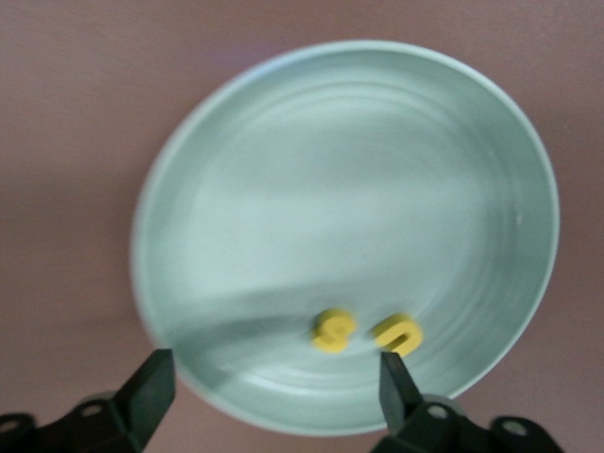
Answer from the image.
[request] to get to the green plate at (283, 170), which way does the gripper go and how far on each axis
Round it.
[reply] The displacement from the fingertips to the green plate in the end-effector frame is 0 cm right, 9 cm up and 2 cm forward.
